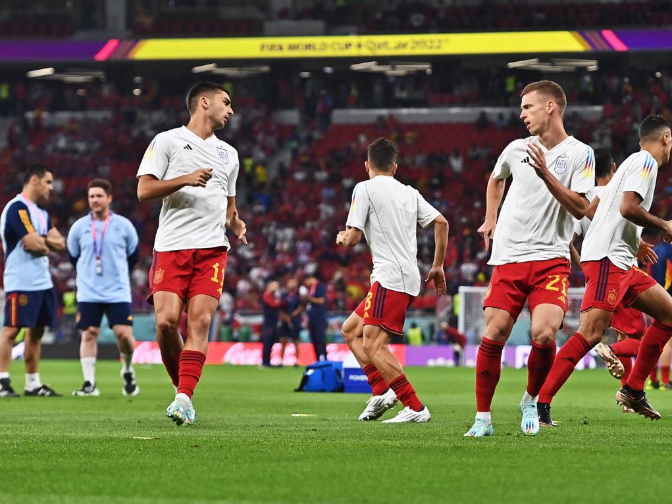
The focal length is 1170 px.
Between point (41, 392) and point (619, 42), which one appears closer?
point (41, 392)

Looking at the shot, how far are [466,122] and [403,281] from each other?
34.5m

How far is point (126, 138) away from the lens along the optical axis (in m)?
45.3

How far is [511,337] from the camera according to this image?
87.0 ft

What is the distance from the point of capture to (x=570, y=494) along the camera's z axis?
15.8ft

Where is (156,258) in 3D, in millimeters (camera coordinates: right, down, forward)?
(-1397, 54, 9127)

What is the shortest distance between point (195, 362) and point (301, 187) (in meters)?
32.9

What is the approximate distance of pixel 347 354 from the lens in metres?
27.8

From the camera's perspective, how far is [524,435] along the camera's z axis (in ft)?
25.4

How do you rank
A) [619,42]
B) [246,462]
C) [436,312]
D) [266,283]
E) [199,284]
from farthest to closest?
[619,42] → [266,283] → [436,312] → [199,284] → [246,462]

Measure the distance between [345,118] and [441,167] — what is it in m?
6.20

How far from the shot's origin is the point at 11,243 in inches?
550

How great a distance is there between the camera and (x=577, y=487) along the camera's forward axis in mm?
5036

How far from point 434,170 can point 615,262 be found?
3174 cm

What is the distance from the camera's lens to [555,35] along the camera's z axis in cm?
4146

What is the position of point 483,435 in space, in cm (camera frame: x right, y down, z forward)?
(97, 121, 767)

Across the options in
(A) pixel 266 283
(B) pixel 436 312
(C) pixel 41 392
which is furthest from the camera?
(A) pixel 266 283

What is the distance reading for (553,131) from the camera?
817 cm

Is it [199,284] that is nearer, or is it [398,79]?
[199,284]

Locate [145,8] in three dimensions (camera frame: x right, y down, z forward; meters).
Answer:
(-8.01, -10.27, 49.21)

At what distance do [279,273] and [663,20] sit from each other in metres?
17.3

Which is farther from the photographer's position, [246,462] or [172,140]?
[172,140]

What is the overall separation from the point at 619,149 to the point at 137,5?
71.3ft
